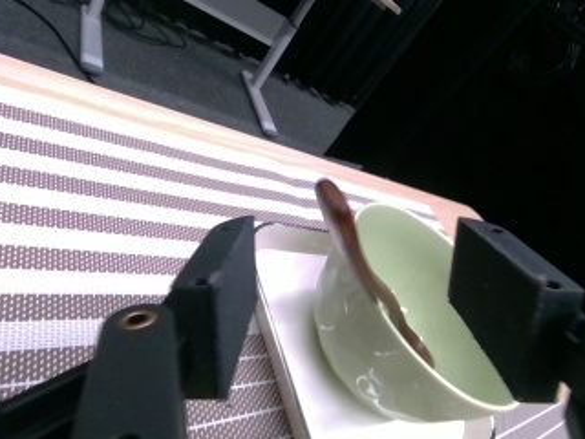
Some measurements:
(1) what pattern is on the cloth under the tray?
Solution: brownish-grey and white stripes
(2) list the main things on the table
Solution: bowl, spoon, white tray, placemat
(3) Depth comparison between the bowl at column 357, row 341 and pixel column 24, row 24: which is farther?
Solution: pixel column 24, row 24
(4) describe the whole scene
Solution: A pale green bowl with a brown spoon in it sits on a white tray, with black gripper fingers on either side. The tray is on a striped cloth or mat covering a light wood table. Behind it are a grey floor, some light-coloured furniture legs, cables and a dark area.
